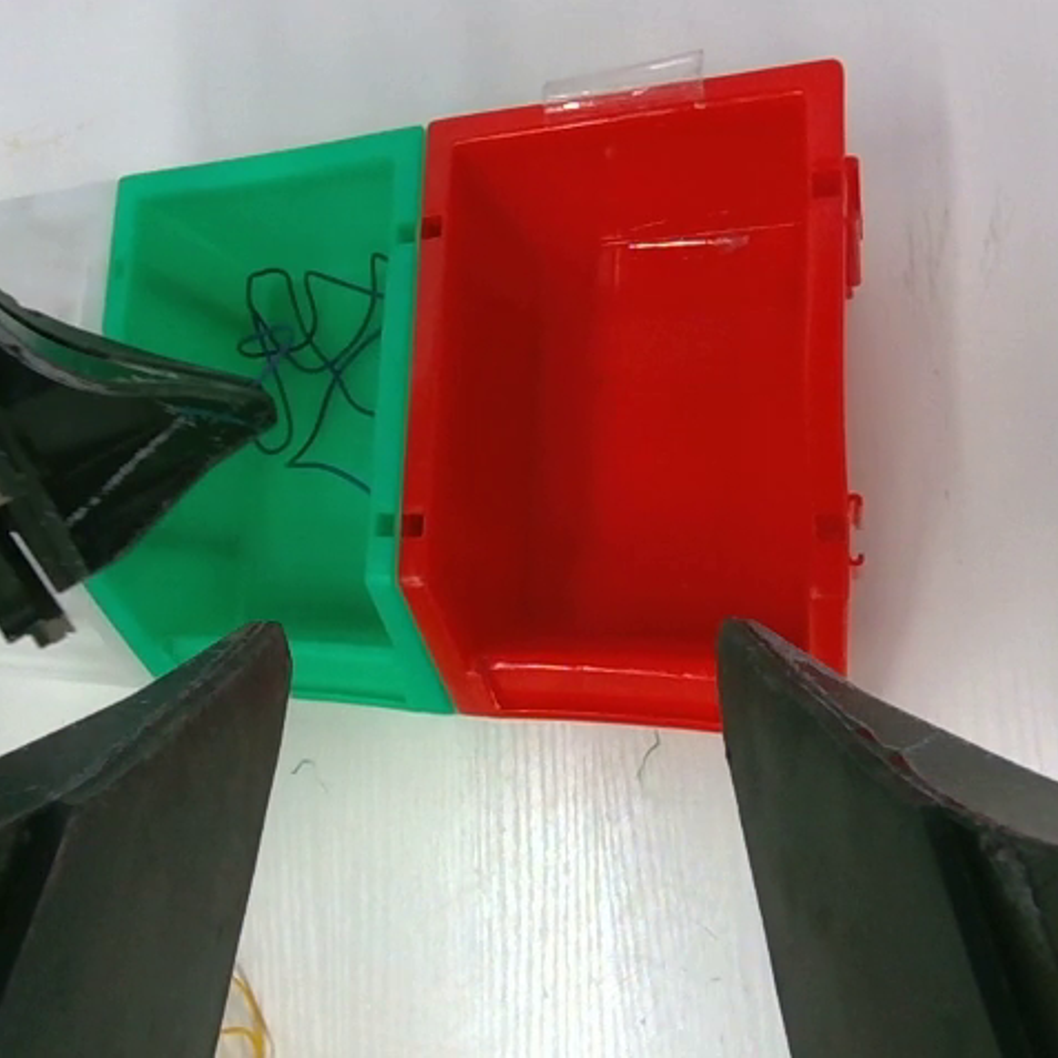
Input: Quick one: the green tray seen at (271, 546) or the red box seen at (631, 497), which is farther out from the camera?
Output: The green tray
Input: How long is the red box seen at (631, 497) physically? Round it.
Output: 18 centimeters
Input: Estimate the red box seen at (631, 497)'s real width, not how big it looks in the image. Round it.
Output: 12 centimeters
